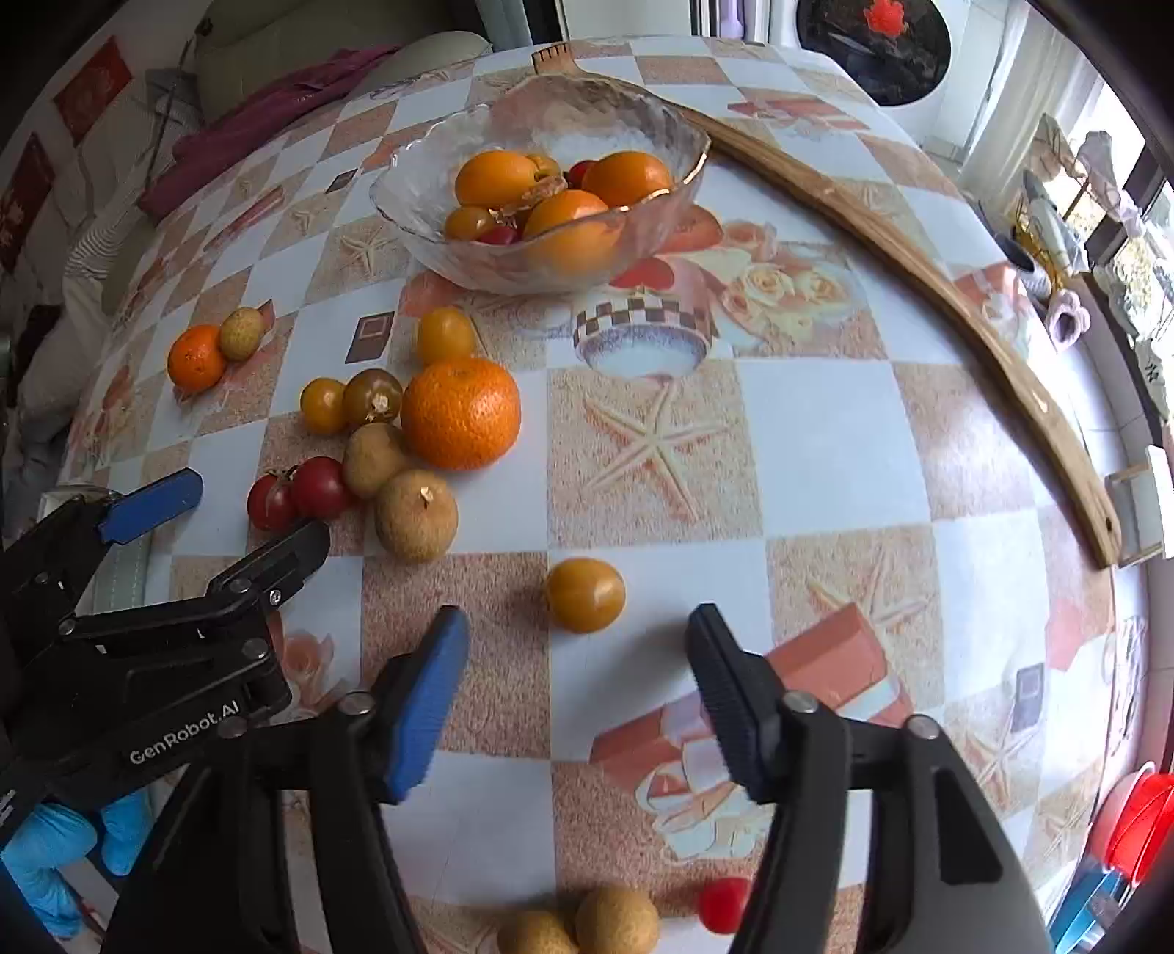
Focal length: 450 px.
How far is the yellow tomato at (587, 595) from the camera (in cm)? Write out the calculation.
Real span ~ 2.1 cm
Edge pixels: (545, 595), (626, 595)
Apparent span = 626 - 545 = 81 px
Distance = focal length * real span / apparent span = 450 * 2.1 / 81 = 11.7 cm
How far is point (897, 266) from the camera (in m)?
0.14
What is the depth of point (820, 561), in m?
0.12
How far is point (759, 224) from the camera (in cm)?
16.3
